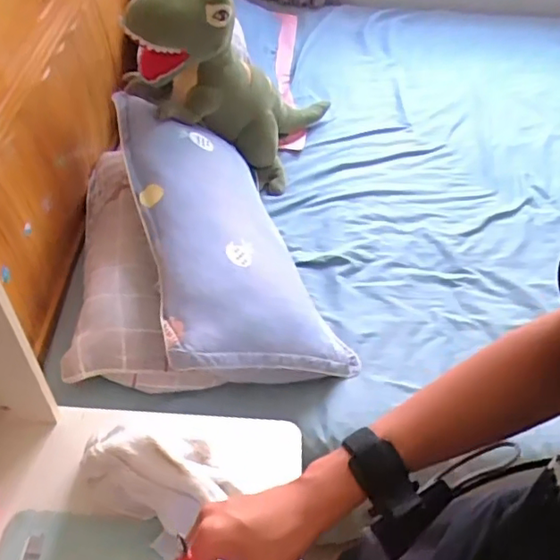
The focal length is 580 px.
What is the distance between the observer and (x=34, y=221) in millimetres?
1013

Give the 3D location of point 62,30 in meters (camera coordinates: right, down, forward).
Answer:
(-0.470, -0.540, 1.224)

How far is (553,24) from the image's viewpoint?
2.329 metres

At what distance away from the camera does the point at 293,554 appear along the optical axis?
0.420 meters

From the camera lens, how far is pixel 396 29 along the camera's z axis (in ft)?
7.200

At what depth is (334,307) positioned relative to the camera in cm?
127.4

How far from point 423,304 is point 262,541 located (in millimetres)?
954

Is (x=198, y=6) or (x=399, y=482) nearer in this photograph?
(x=399, y=482)

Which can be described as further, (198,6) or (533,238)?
(533,238)

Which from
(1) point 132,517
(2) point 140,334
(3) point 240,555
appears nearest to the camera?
(3) point 240,555

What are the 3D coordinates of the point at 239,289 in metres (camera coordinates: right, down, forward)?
(-0.070, 0.017, 1.001)

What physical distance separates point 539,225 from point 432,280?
376 mm

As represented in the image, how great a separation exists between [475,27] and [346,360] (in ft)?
5.749

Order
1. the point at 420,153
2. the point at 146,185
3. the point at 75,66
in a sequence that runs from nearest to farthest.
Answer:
the point at 146,185, the point at 75,66, the point at 420,153

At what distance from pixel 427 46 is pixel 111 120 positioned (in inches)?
47.51

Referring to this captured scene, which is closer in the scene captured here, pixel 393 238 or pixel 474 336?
pixel 474 336

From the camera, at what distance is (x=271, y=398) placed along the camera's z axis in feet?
3.531

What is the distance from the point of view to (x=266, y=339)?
3.305 ft

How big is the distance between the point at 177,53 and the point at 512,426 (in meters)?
0.992

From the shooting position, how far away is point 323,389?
1097 millimetres

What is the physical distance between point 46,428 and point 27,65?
2.321 ft

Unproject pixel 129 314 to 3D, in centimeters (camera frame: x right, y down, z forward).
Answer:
(-26.2, 6.1, 99.5)

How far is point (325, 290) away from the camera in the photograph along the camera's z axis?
4.294 ft
